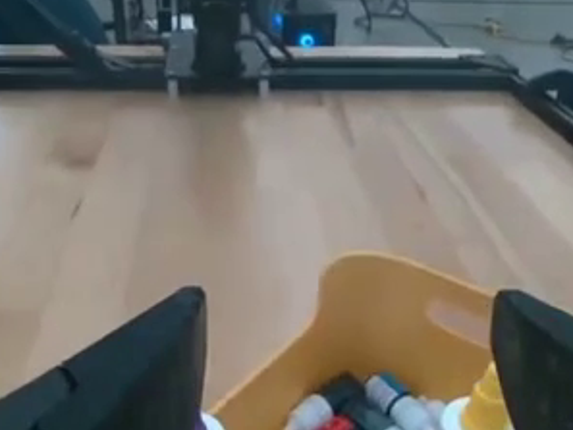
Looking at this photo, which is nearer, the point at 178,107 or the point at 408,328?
the point at 408,328

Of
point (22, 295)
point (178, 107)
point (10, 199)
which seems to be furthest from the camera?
point (178, 107)

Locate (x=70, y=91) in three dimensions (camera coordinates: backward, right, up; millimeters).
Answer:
(-734, -254, 145)

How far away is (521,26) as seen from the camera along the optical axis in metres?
3.97

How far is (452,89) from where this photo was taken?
0.78 metres

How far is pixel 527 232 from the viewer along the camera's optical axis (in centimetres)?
49.3

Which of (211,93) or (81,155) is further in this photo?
(211,93)

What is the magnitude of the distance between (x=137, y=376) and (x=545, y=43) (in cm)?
424.0

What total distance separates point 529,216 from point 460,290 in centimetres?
24.5

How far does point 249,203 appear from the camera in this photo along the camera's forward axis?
1.692 ft

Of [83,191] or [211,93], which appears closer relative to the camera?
[83,191]

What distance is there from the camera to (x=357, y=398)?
0.31m

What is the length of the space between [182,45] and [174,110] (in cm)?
8.8

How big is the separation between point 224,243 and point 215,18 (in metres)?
0.35

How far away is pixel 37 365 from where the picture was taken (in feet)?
1.14

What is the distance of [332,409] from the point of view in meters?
0.31

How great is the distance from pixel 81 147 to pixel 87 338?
278 mm

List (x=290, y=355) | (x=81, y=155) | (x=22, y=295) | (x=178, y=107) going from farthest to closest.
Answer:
(x=178, y=107), (x=81, y=155), (x=22, y=295), (x=290, y=355)

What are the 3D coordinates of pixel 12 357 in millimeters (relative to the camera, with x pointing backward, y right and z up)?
(-351, -155, -81)

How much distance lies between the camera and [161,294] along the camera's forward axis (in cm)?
40.7

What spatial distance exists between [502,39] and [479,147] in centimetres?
348.5

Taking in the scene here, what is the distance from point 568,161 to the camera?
0.61 metres

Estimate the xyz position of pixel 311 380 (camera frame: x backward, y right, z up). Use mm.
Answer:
(-318, 13, -84)
